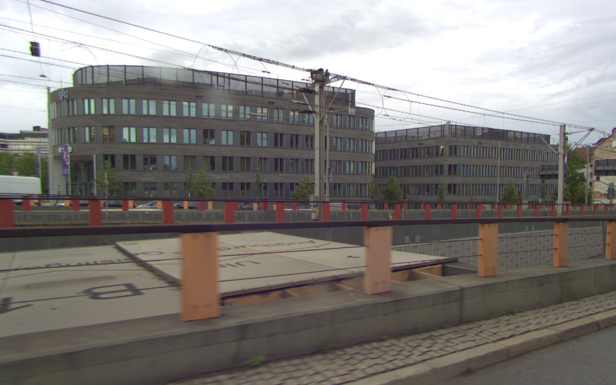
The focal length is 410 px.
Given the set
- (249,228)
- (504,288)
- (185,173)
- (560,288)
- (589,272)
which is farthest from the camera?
(185,173)

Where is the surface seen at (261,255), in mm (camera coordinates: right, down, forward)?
(-847, 1079, 7173)

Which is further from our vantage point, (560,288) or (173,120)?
(173,120)

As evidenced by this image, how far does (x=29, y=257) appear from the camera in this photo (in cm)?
753

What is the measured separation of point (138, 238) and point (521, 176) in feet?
259

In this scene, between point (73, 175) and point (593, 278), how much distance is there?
71.0 meters

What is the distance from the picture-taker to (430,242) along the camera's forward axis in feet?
62.3

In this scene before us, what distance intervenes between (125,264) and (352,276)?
4001 mm

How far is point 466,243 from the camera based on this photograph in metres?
20.6

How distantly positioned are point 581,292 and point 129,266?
24.0 feet

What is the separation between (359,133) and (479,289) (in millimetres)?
66494

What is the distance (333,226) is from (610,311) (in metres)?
10.4

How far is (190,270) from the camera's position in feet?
19.0

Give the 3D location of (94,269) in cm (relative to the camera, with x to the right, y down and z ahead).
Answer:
(-345, 120, 636)

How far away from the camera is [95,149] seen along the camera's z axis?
5398 centimetres

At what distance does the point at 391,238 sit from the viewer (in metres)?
4.34

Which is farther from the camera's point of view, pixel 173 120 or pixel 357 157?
pixel 357 157

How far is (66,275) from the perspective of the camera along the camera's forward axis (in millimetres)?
5908

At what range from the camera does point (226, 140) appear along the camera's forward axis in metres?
58.9

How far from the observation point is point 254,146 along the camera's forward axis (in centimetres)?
6055

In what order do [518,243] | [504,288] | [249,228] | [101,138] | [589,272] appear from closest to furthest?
[504,288]
[589,272]
[249,228]
[518,243]
[101,138]

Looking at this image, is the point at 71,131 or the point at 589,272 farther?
the point at 71,131

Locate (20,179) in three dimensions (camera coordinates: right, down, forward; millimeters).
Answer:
(-21068, -916, 28756)
